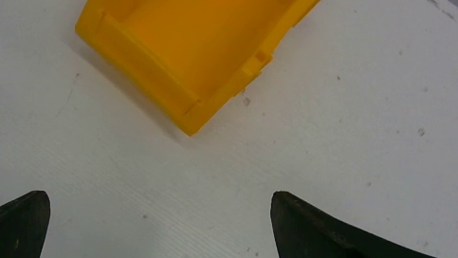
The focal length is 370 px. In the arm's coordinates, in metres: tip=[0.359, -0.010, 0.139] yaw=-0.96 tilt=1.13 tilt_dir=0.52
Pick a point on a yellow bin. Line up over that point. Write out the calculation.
Yellow bin: pixel (191, 9)
Where the gripper would land: (128, 238)
Gap right in the picture ≈ 0.047 m
Gap up in the picture ≈ 0.198 m
Picture right, in the arm's axes = (cos(yaw), sin(yaw)) = (cos(-0.96), sin(-0.96)) = (0.574, -0.819)
Picture up, in the arm's axes = (-sin(yaw), cos(yaw)) = (0.819, 0.574)
Move = gap right × picture right + gap up × picture up = 0.047 × (0.574, -0.819) + 0.198 × (0.819, 0.574) = (0.189, 0.075) m
Goal = tip + move = (0.359, -0.010) + (0.189, 0.075) = (0.548, 0.065) m
Distance to move = √(0.189² + 0.075²) = 0.203 m
Lined up already (within 0.02 m)? 0.203 ≥ 0.02, so no
